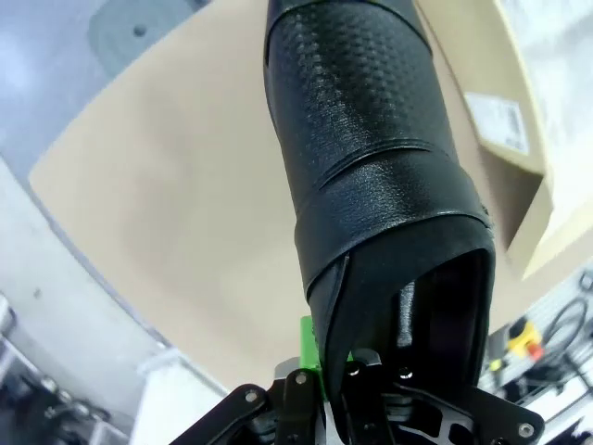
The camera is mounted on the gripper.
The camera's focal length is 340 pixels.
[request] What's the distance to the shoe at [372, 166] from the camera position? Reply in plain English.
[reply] In this image, the depth of the shoe at [372, 166] is roughly 9.3 cm.
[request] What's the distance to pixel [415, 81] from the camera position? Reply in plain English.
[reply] In this image, the depth of pixel [415, 81] is roughly 10.3 cm.
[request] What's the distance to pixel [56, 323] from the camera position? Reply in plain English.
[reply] In this image, the depth of pixel [56, 323] is roughly 152.4 cm.
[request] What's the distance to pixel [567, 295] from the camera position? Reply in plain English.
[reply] In this image, the depth of pixel [567, 295] is roughly 67.6 cm.
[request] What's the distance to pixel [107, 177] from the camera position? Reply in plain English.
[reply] In this image, the depth of pixel [107, 177] is roughly 31.9 cm.
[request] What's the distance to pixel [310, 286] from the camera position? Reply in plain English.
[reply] In this image, the depth of pixel [310, 286] is roughly 10.1 cm.
